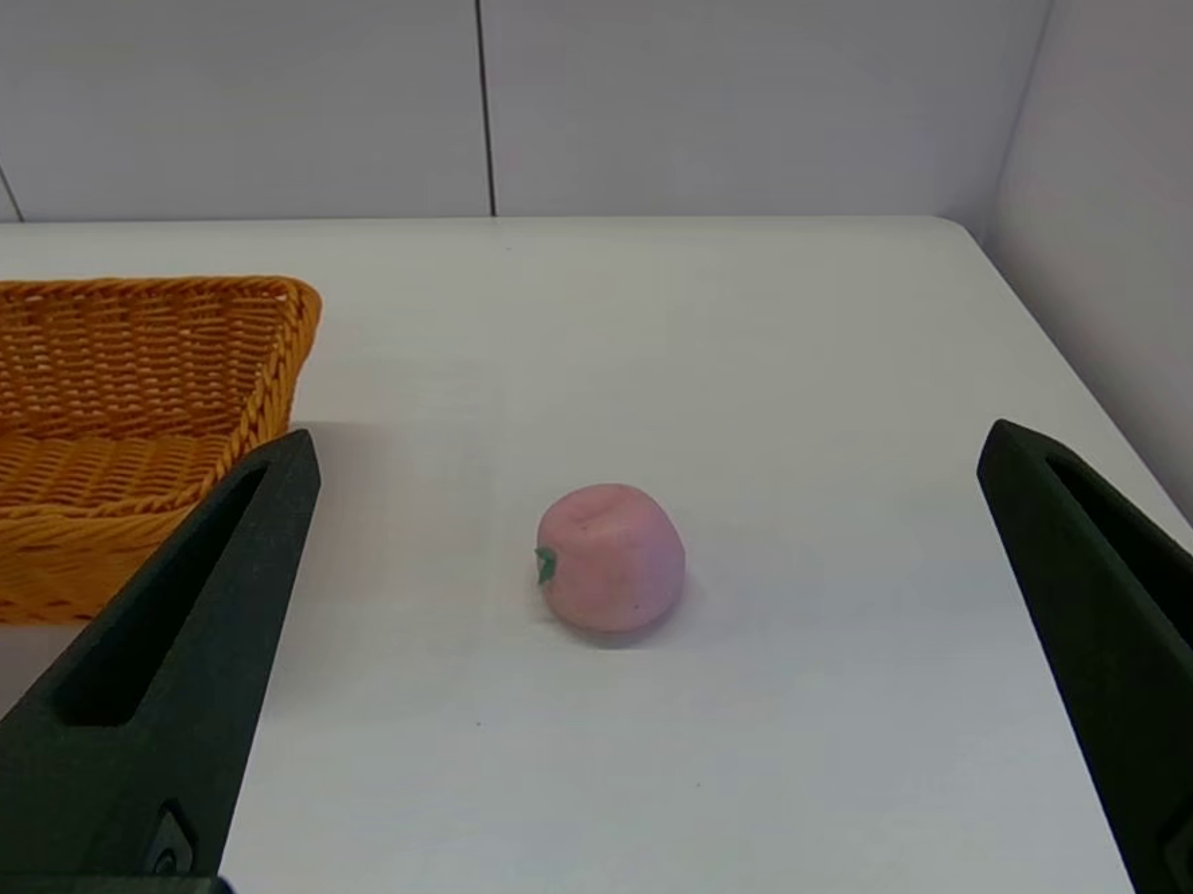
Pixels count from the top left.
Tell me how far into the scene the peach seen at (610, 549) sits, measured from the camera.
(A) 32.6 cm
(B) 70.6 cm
(A) 32.6 cm
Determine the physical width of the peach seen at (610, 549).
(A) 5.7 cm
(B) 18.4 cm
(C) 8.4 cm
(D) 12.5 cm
(A) 5.7 cm
